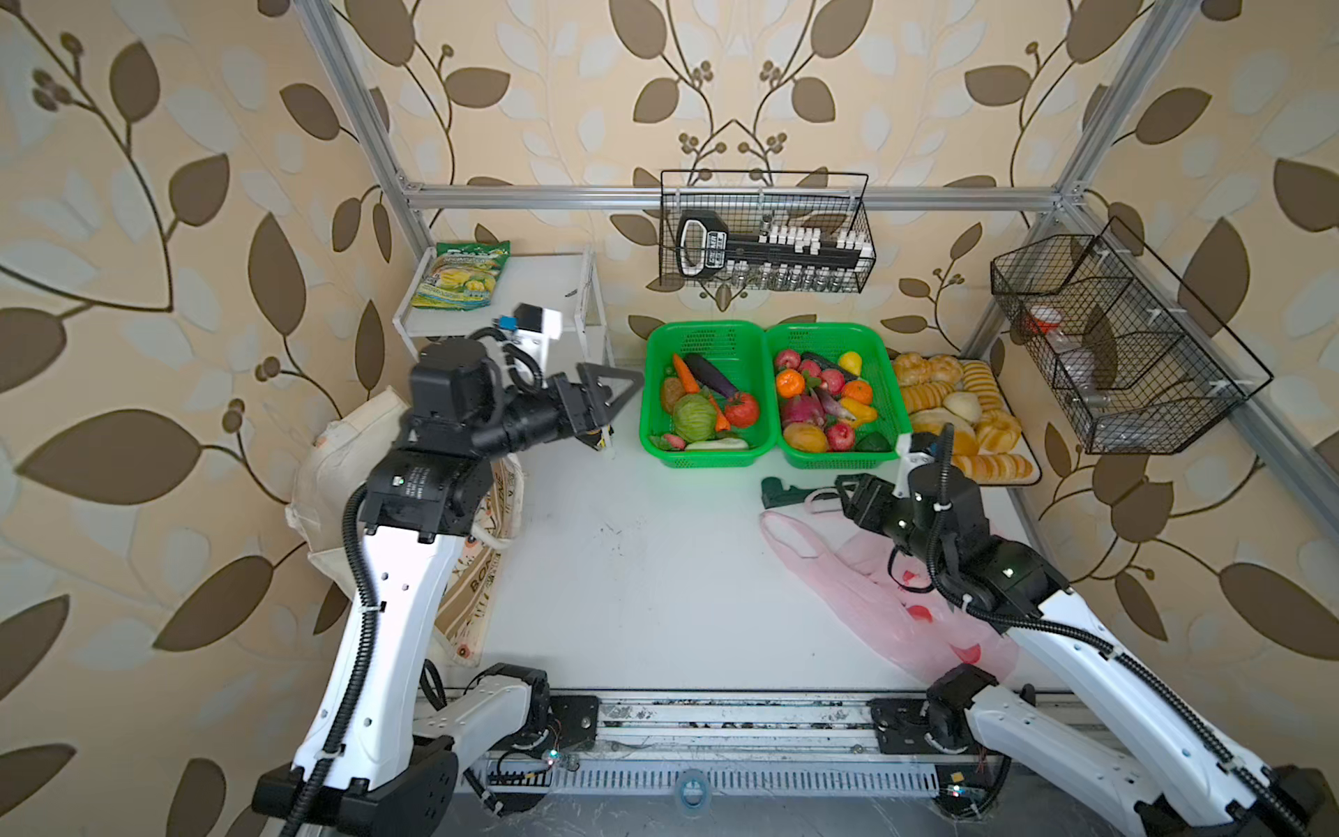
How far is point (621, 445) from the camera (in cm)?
105.2
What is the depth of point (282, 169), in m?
0.700
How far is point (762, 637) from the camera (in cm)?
84.7
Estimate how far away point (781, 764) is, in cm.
72.3
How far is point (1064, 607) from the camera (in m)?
0.487
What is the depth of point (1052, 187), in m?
0.926
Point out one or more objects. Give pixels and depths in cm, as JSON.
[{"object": "red-capped bottle", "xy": [1042, 320], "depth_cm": 82.3}, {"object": "white-green cucumber", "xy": [725, 444], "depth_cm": 103.7}]
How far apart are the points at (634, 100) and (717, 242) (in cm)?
26.1
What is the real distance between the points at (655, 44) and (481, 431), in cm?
64.5
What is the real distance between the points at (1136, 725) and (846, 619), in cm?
44.0
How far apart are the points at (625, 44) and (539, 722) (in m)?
0.966
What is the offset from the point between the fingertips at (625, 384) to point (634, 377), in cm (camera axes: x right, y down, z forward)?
1.4, -0.5, -4.2
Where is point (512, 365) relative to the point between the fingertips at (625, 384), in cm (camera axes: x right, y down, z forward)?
-10.7, -1.5, -7.2
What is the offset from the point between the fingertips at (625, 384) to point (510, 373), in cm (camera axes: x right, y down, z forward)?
-10.9, -0.7, -7.3
